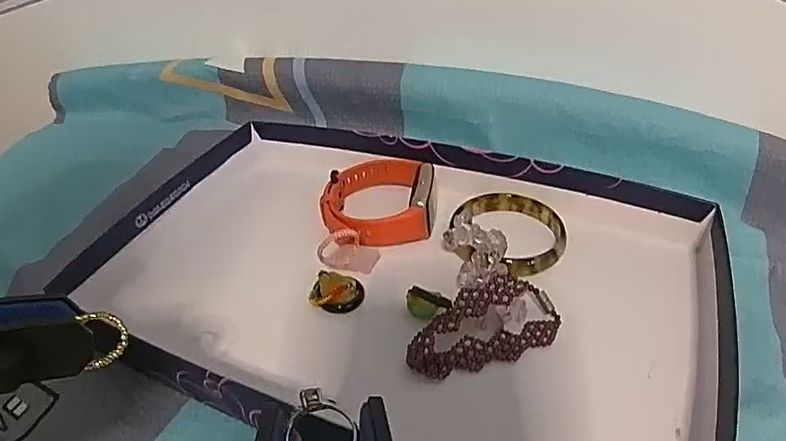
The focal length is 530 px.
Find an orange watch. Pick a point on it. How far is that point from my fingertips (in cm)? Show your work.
Where the fingertips would meet: pixel (322, 434), depth: about 12.9 cm
Orange watch: pixel (409, 226), depth: about 26.3 cm
Forward = object depth - fingertip depth = 26.3 - 12.9 = 13.4 cm
Right of the fingertips: about 4.5 cm
Down from the fingertips: about -6.7 cm
Total distance = sqrt(forward^2 + right^2 + down^2) = sqrt(13.4^2 + 4.5^2 + (-6.7)^2) = 15.6 cm
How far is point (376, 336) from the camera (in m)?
0.23
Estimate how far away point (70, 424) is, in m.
0.22
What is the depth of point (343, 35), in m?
0.38
